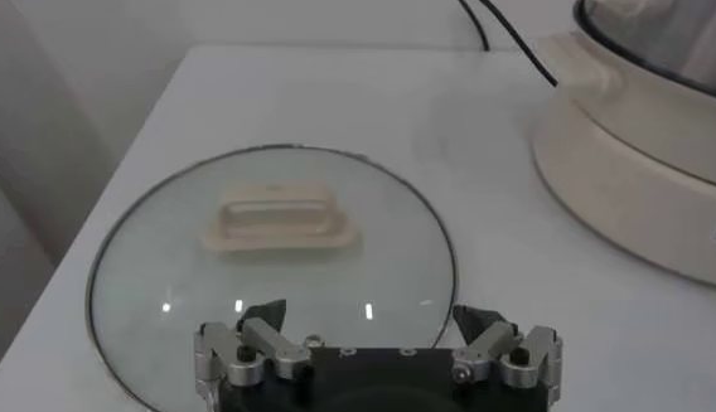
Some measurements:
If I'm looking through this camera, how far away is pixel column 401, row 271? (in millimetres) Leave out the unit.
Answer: 334
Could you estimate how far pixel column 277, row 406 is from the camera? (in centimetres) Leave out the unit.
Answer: 13.4
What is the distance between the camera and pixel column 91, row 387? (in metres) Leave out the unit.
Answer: 0.256
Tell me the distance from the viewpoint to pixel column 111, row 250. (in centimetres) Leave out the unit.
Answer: 32.8
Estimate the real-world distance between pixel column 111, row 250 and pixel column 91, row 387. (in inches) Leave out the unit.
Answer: 4.4
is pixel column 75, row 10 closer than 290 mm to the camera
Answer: No
